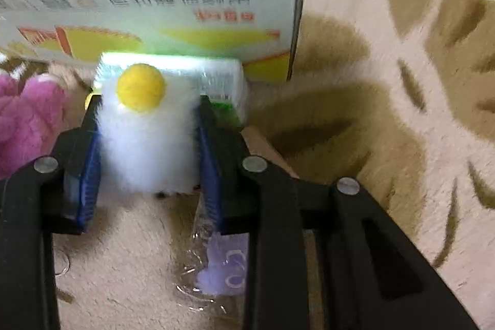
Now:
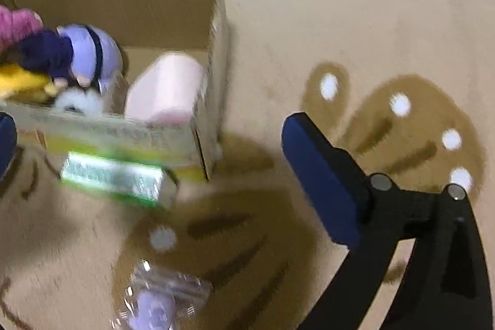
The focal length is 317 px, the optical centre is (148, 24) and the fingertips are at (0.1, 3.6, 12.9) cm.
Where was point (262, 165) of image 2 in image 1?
[355, 53]
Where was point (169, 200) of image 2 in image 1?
[244, 109]
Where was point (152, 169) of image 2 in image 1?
[224, 62]
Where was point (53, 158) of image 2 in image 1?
[82, 67]
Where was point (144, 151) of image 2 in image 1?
[213, 31]
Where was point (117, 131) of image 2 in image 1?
out of view
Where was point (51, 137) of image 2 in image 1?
[75, 35]
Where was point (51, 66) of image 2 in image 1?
out of view
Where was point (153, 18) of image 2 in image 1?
out of view
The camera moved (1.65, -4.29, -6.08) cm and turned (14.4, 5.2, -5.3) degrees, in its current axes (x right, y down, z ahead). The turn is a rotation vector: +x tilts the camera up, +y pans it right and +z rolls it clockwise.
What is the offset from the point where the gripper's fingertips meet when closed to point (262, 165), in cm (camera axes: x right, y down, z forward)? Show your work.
Same point in image 1: (355, 53)
Lens distortion: too large to triangulate
Estimated depth: about 22.7 cm
Right of the camera: about 9.3 cm
Down from the camera: about 11.4 cm
Offset = (right, down, depth) - fingertips = (9.3, 11.4, 22.7) - (0.1, 3.6, 12.9) = (9.2, 7.8, 9.8) cm
Between the fingers? no
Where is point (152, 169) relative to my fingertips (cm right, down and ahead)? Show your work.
Same point in image 1: (224, 62)
Lens distortion: large, but it has little effect on this depth
With the camera's turn undone = (224, 62) rotated by (-14.4, -5.2, 5.3) degrees = (190, 152)
Parallax in x = 190 - 152 = 38 px
Pixels from centre = 190 - 148 = 42 px
Depth = (focal length * move right - pixels from centre * move ahead) / parallax = (317 * 1.65 - 42 * (-6.08)) / 38 = (523.05 - (-255.36)) / 38 = 778.41 / 38 = 20.5 cm
Right of the camera: about 0.3 cm
Down from the camera: about 10.1 cm
Offset = (right, down, depth) - fingertips = (0.3, 10.1, 20.5) - (0.1, 3.6, 12.9) = (0.2, 6.5, 7.6) cm
Between the fingers? no
